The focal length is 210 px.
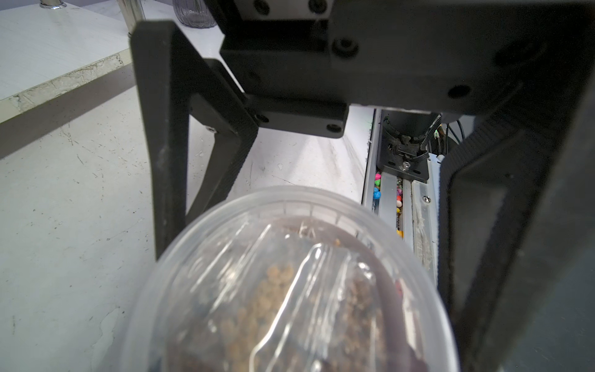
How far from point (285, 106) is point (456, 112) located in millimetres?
70

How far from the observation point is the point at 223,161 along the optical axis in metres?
0.106

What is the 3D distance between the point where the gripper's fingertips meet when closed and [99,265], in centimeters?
18.5

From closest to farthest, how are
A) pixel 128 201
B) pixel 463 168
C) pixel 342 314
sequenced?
pixel 342 314, pixel 463 168, pixel 128 201

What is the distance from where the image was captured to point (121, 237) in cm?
19.4

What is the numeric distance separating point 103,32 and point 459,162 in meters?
0.432

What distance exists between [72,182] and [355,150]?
0.341 meters

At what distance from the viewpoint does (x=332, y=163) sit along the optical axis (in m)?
0.290

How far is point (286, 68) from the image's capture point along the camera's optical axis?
0.083 meters

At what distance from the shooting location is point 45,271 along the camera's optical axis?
170mm

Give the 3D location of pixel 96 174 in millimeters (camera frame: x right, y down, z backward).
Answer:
(-216, -9, -230)

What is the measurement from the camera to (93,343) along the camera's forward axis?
0.148m

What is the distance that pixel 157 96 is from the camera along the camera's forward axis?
0.229 ft

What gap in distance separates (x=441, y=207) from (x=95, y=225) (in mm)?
272

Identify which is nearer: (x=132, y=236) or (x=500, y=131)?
(x=500, y=131)

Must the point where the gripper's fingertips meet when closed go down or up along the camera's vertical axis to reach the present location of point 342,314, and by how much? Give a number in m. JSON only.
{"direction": "up", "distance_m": 0.021}

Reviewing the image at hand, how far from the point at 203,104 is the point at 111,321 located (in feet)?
0.582

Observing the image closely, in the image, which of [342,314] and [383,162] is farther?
[383,162]

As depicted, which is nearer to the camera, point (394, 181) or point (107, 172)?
point (107, 172)

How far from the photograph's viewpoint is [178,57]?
0.229 ft

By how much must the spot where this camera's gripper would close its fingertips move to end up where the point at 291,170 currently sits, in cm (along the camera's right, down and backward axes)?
(-0.1, -6.6, -17.7)

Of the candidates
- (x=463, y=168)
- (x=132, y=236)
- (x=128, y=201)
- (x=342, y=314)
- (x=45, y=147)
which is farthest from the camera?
(x=45, y=147)

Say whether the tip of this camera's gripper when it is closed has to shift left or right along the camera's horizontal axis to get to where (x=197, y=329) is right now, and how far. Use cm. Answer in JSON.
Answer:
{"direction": "left", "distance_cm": 2.3}

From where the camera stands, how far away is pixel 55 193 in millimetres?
211

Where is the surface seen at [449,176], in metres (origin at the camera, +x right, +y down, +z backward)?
(0.062, -0.002, -0.082)

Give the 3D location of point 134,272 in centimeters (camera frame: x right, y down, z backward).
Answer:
(-13.4, 7.2, -17.8)

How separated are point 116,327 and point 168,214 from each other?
0.489ft
